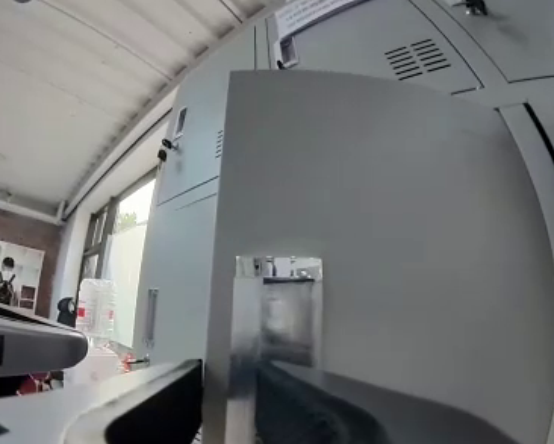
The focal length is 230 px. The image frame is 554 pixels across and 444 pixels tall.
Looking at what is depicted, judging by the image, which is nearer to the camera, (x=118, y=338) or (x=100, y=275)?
(x=118, y=338)

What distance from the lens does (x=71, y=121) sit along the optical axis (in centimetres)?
165.7

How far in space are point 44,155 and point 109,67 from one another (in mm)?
1745

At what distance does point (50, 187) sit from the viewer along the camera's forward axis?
8.359 ft

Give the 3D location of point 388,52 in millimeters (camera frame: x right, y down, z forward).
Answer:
(150, -219, 258)

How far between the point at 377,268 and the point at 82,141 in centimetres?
300.3

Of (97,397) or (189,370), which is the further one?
(189,370)

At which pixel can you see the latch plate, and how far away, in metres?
(271, 312), 0.104 metres

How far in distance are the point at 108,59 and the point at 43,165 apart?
2083mm

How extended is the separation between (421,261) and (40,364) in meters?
0.24

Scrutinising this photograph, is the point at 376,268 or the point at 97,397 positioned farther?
the point at 376,268

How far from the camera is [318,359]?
100 mm

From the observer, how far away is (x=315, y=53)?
1.074 feet

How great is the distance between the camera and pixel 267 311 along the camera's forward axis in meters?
0.10

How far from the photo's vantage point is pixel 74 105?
1.50 m

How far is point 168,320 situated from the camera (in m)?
0.31

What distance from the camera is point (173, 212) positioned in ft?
1.29

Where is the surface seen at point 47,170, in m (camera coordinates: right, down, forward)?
(-3.095, -0.813, 2.182)
